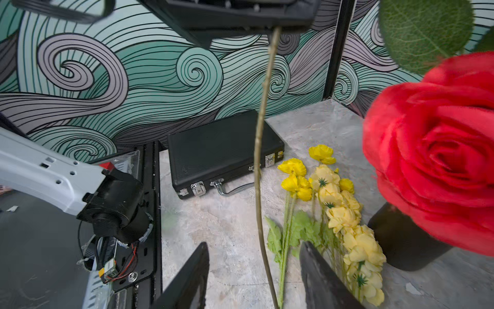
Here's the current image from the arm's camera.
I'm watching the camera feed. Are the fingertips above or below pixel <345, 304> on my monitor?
above
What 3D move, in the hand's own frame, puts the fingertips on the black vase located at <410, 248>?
25.4 cm to the right; 16.4 cm down; 12.4 cm forward
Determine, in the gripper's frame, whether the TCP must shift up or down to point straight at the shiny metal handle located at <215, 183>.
down
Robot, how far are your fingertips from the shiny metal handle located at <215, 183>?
34.6 cm
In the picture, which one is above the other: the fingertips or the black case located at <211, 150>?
the black case located at <211, 150>
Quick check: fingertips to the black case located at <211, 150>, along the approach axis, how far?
35.2 cm
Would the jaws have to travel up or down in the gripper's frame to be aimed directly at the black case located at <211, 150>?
down
